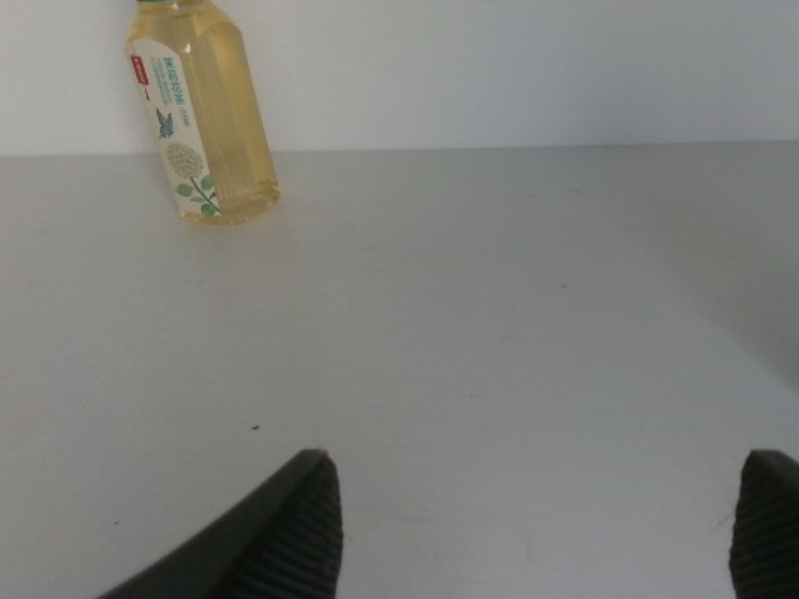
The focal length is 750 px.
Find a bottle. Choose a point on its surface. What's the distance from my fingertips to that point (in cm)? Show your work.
Where the fingertips would meet: pixel (541, 498), depth ≈ 11.9 cm
Bottle: pixel (187, 55), depth ≈ 46.7 cm
Ahead = object depth − fingertip depth = 46.7 − 11.9 = 34.8 cm
Right of the fingertips ≈ -20.0 cm
Down from the fingertips ≈ -18.1 cm
Distance = √(ahead² + right² + down²) = √(34.8² + (-20.0)² + (-18.1)²) = 44.0 cm
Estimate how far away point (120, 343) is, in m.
0.42
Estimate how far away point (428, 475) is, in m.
0.33
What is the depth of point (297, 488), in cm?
9.8
